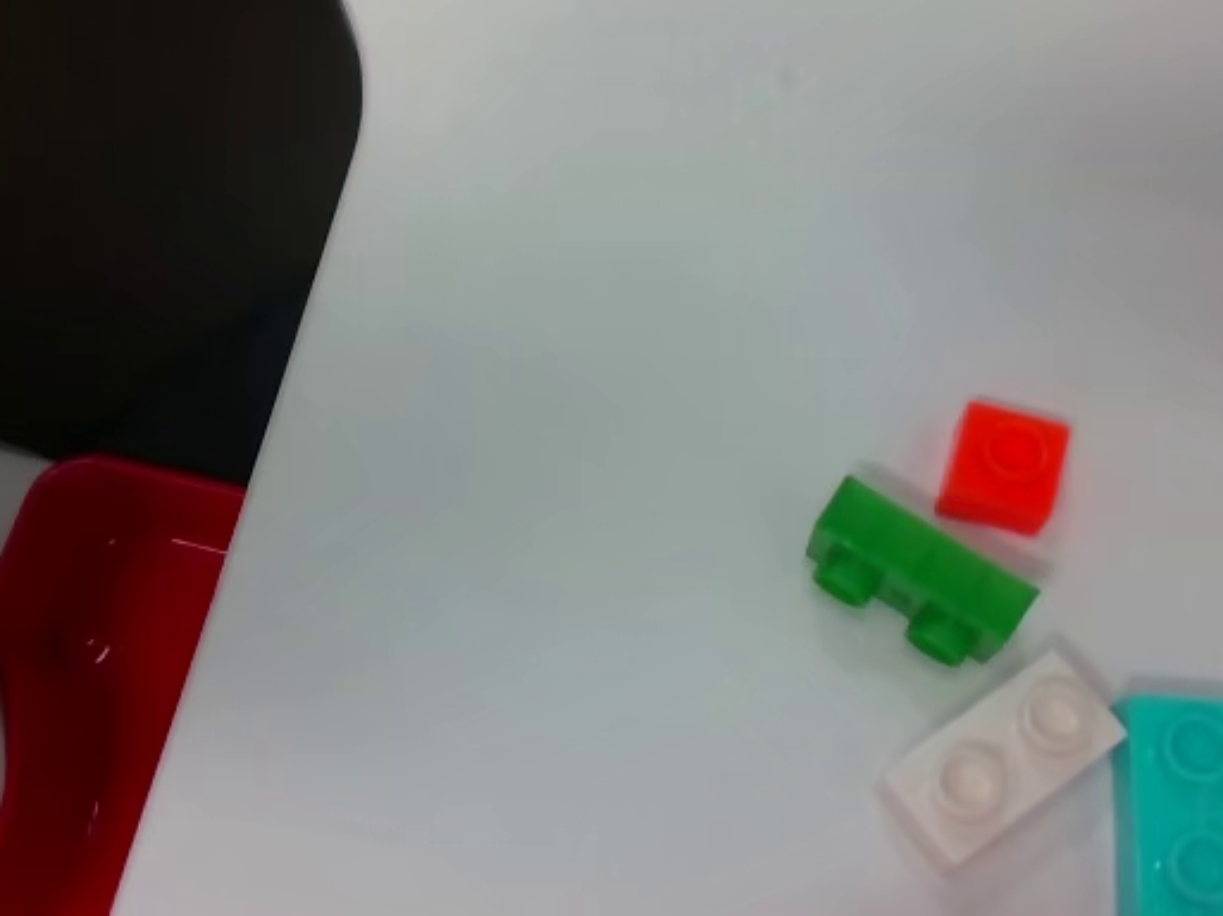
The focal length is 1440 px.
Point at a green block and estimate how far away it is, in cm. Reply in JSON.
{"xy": [878, 552], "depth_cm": 20.8}
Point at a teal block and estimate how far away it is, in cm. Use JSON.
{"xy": [1217, 778], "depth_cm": 20.1}
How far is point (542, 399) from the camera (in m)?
0.233
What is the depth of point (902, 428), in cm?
22.8
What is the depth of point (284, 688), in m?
0.218
